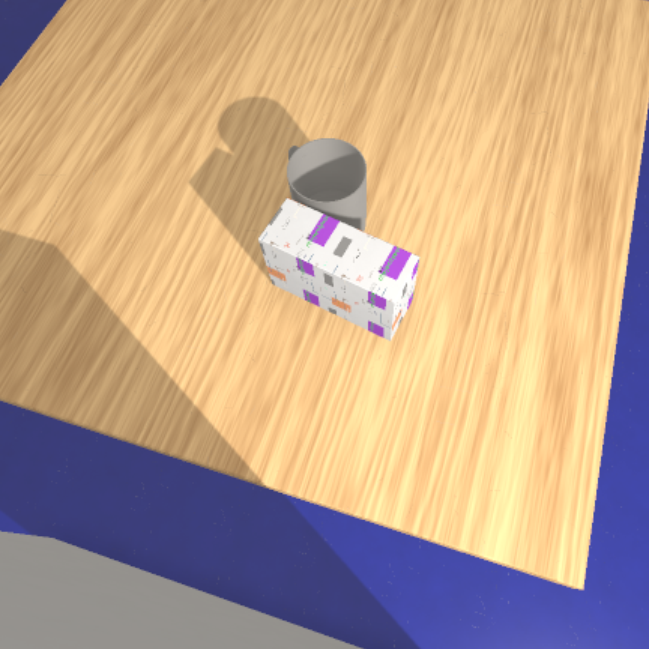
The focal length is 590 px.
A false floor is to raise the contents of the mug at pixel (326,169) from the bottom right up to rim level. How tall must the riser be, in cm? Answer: 9.6
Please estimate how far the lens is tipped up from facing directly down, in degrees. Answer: 23
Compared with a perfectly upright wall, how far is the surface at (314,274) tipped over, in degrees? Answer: 1
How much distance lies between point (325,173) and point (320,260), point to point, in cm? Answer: 16.8
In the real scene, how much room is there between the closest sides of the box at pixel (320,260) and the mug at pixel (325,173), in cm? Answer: 0.8
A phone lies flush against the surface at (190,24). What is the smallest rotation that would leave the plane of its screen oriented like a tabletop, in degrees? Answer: 0
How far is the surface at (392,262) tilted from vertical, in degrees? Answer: 90
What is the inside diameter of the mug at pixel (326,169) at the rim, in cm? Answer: 8.5
